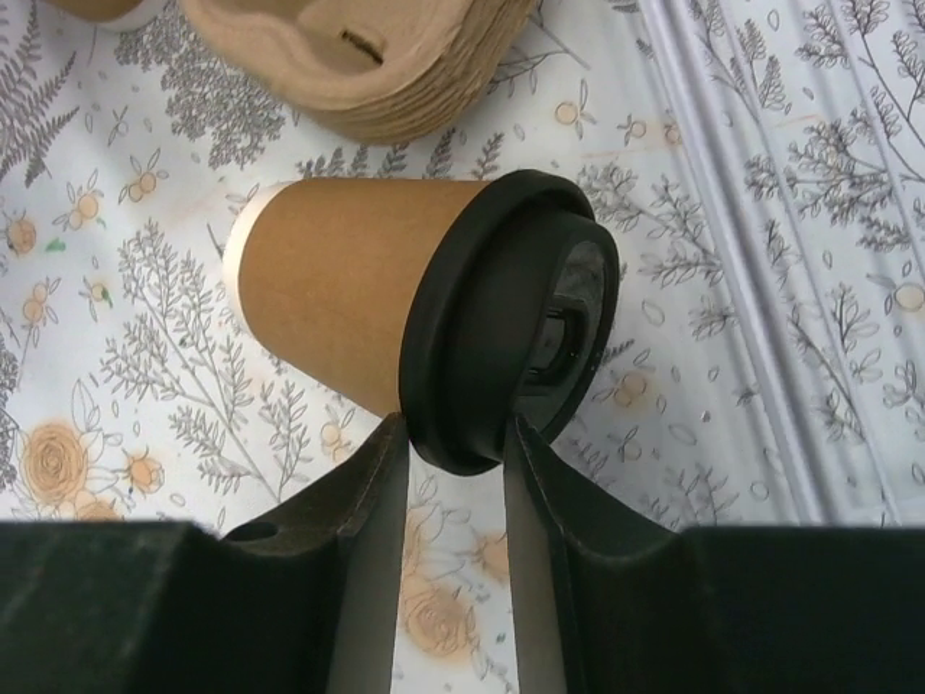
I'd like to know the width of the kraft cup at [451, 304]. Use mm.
78
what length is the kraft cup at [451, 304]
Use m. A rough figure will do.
0.12
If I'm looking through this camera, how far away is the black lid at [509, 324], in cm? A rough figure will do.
13
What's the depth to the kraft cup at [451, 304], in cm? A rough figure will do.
13
